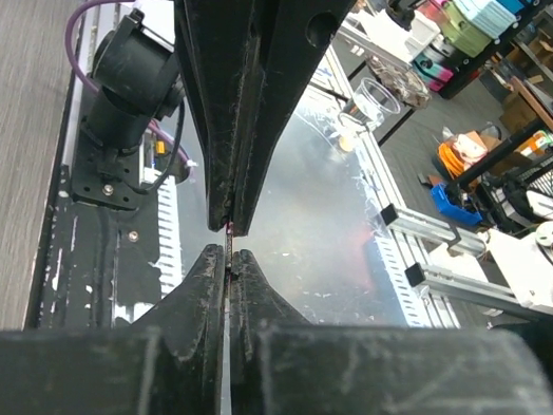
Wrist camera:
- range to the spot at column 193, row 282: 104 mm
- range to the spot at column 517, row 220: 3211 mm
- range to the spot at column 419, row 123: 3876 mm
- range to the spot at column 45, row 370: 31 mm
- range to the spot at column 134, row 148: 490 mm
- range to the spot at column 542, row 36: 5105 mm
